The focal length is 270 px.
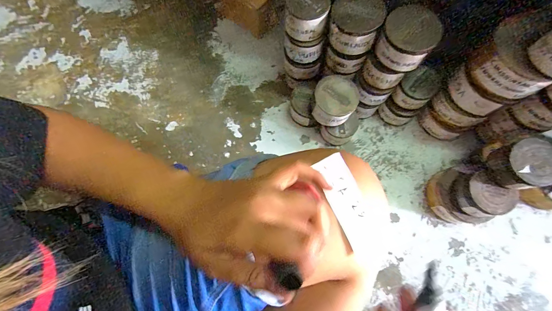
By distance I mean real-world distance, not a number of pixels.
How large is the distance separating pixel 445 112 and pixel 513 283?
12.48 inches

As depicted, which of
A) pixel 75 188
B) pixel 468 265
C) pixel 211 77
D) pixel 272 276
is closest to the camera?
pixel 272 276

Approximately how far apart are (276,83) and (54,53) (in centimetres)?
51.6

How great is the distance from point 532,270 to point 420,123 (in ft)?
1.02

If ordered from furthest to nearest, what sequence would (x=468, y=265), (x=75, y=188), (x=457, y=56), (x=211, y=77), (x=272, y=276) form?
(x=211, y=77) → (x=468, y=265) → (x=457, y=56) → (x=75, y=188) → (x=272, y=276)

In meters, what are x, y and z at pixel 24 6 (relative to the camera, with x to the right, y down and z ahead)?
(-0.615, -0.364, 0.665)

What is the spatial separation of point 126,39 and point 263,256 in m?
0.66

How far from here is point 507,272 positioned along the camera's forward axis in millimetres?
470

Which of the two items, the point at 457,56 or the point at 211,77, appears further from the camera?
the point at 211,77

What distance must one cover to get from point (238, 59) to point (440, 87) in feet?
1.31

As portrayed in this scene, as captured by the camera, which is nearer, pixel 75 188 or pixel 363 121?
pixel 75 188

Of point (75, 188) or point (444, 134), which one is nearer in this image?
point (75, 188)

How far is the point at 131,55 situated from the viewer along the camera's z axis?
0.61 meters

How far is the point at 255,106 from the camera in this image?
0.57 m

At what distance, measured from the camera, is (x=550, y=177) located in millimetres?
358

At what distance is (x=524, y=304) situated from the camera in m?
0.46

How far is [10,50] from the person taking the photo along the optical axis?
2.071ft

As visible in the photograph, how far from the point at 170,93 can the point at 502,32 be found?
1.891 feet

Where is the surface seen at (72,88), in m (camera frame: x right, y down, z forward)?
(-0.447, -0.146, 0.597)

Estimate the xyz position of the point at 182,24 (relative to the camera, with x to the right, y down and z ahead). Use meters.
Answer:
(-0.211, -0.297, 0.617)

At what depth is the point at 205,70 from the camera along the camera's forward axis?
0.60 meters

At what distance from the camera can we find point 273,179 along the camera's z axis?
213 mm

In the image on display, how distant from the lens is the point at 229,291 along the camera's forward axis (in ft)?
0.93
